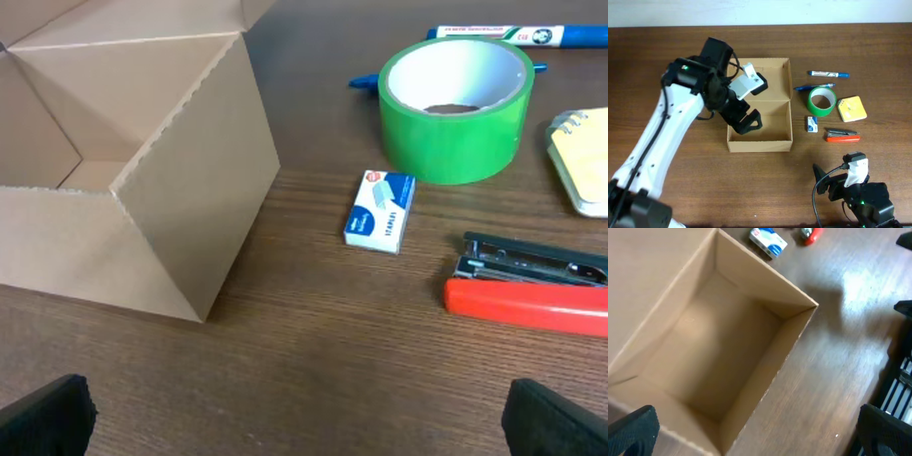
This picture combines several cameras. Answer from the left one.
### Is the breadth of the green tape roll seen at (450, 147) smaller than 10 cm?
yep

### Which object, the blue marker seen at (526, 34) or the green tape roll seen at (450, 147), has more distance to the camera?
blue marker

### From the camera, how far is the red stapler seen at (576, 299) in centimetres? Number only.
19.1

